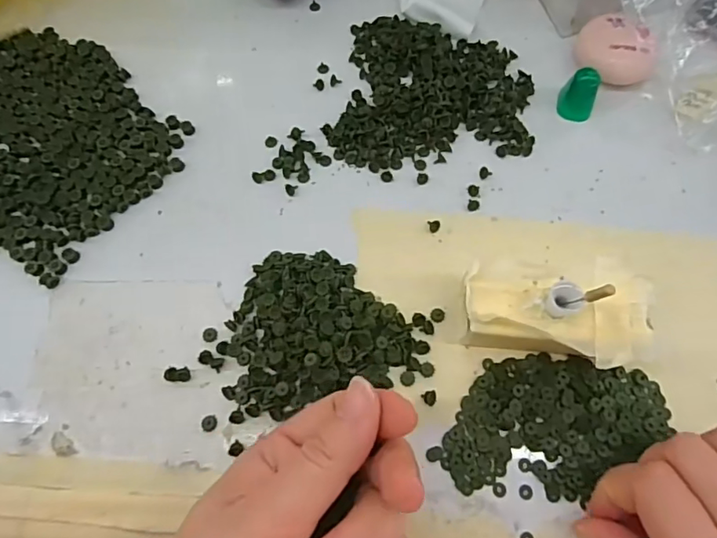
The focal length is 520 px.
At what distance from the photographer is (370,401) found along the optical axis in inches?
7.24

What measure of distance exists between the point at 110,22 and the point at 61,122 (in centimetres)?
8.8

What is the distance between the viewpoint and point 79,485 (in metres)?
0.256

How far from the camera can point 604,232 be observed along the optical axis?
277mm

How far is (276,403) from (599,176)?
0.214 metres

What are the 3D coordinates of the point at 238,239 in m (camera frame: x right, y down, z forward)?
(-0.066, -0.017, 0.290)

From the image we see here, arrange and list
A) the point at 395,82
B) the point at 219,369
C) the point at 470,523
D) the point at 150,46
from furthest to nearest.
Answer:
the point at 150,46 → the point at 395,82 → the point at 219,369 → the point at 470,523

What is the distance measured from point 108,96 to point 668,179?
0.339m

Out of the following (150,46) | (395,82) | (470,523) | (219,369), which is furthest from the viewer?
(150,46)

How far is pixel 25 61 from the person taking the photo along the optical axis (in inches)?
13.18

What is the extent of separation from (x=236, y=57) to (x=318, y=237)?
0.462ft

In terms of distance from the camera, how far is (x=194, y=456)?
0.259 m

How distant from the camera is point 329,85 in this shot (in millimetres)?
319

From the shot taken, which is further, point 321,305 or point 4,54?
point 4,54

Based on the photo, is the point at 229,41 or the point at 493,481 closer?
the point at 493,481

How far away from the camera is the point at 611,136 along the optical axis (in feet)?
0.965

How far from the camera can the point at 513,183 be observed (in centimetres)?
28.9

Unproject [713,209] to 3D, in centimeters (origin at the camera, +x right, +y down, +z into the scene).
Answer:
(19.5, -3.3, 27.4)

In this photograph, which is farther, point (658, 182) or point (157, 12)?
point (157, 12)

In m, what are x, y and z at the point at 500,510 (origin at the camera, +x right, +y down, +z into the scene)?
(0.064, 0.106, 0.243)

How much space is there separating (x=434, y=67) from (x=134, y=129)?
18.6 cm

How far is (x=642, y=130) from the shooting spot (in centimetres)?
29.1

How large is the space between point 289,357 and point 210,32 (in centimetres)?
22.9
